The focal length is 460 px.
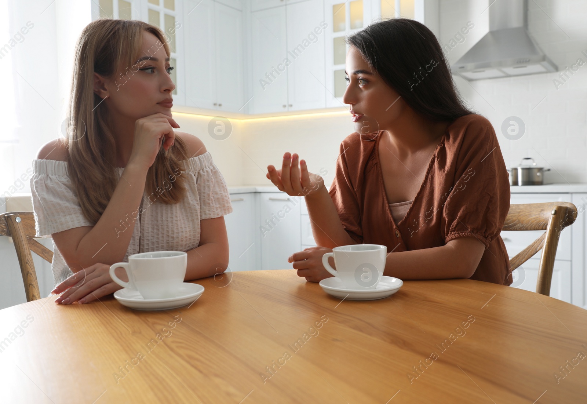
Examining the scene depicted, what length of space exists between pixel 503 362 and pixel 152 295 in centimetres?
54

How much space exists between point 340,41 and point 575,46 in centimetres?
167

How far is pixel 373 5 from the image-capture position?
3.56 metres

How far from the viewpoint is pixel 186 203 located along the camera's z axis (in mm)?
1268

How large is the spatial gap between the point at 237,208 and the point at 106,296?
285cm

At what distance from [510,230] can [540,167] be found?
2.09 meters

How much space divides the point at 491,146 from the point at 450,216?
22 cm

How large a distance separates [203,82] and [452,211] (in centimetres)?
308

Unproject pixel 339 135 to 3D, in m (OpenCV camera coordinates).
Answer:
(0.42, -0.60, 4.16)

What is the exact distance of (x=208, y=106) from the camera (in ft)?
12.8

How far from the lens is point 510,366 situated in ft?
1.66

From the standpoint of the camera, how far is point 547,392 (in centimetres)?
45

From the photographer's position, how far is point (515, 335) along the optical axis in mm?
605

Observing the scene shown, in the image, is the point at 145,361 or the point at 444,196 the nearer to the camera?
the point at 145,361

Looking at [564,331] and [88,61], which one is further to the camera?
[88,61]

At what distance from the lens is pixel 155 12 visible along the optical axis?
3.39 m

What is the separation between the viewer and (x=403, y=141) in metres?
1.40

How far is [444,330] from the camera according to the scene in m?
0.62

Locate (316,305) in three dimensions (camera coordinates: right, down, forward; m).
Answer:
(0.04, 0.17, 0.77)

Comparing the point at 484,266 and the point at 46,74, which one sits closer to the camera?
the point at 484,266

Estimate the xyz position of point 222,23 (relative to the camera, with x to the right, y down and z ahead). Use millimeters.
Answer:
(-610, -1543, 3988)

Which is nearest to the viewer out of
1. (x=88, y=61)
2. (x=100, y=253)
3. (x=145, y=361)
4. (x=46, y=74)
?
(x=145, y=361)

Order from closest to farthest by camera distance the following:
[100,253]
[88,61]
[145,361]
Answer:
[145,361]
[100,253]
[88,61]
